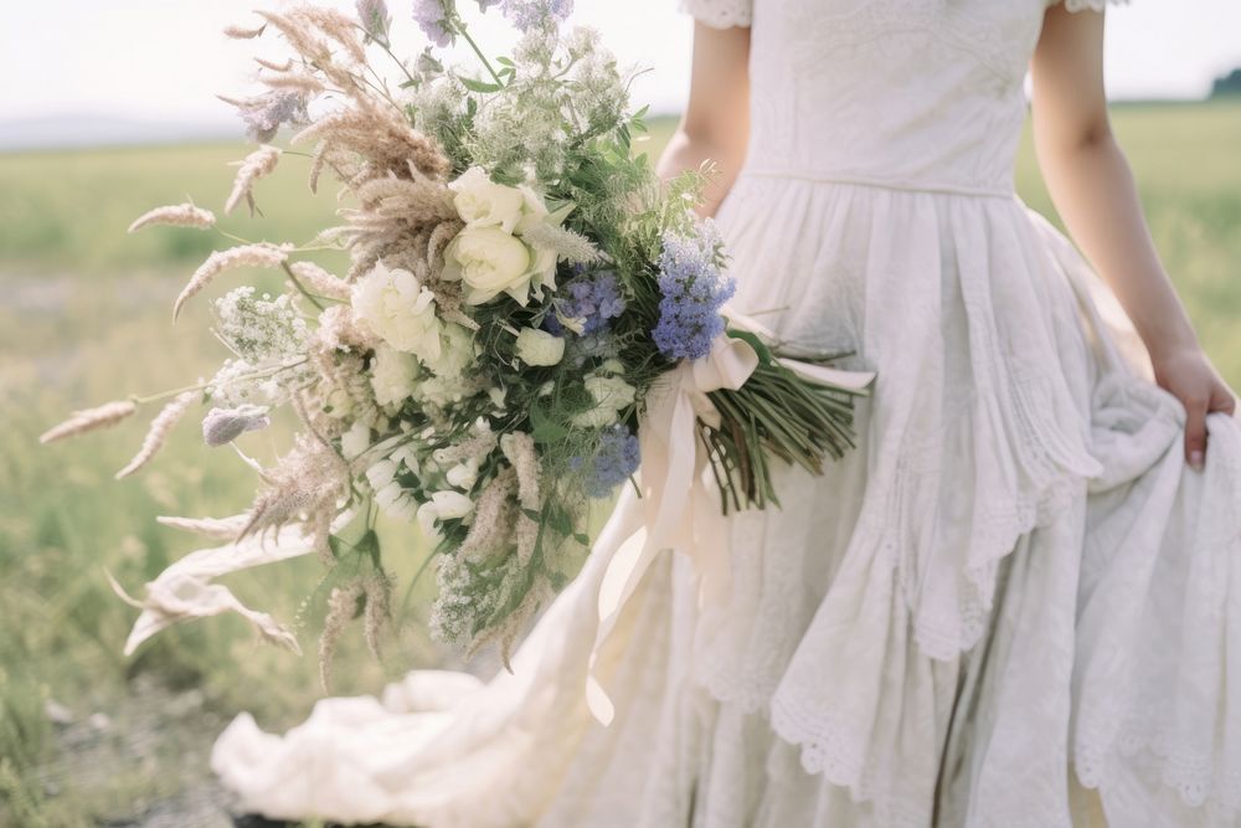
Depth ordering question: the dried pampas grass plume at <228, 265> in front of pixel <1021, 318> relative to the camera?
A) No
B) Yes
B
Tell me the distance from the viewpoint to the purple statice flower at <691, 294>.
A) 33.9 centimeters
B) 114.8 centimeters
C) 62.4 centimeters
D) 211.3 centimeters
B
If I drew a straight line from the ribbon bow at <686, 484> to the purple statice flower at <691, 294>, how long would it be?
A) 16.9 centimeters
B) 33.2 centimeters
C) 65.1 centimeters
A
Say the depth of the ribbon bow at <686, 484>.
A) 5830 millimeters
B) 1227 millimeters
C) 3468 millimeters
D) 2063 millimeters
B
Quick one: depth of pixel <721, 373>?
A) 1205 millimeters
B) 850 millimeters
A
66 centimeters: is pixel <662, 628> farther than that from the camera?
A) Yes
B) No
A
